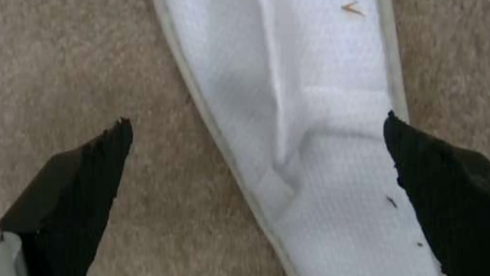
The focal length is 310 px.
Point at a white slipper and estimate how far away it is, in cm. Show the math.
Position in the image: (310, 92)
Opposite edges: (209, 130), (404, 95)
Size in the image = √((404 − 209)² + (130 − 95)²) = 198 px
True size ≈ 10.6 cm
Depth = focal length × true size ÷ size in the image = 310 × 10.6 ÷ 198 = 16.6 cm
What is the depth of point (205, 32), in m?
0.163
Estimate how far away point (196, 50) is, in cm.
16.8
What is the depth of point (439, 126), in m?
0.165
